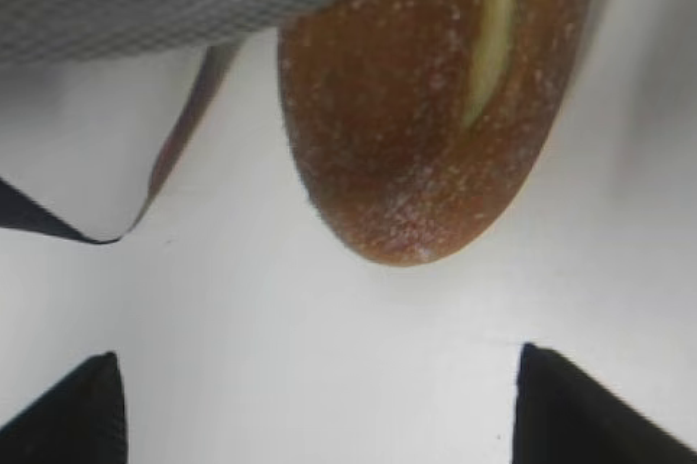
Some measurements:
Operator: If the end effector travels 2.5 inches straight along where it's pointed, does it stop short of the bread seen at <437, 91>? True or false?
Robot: False.
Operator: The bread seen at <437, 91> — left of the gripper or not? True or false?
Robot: False.
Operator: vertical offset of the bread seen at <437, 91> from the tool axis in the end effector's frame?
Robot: 1.8 inches up.
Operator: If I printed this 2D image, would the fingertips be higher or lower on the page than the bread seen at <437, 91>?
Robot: Lower.
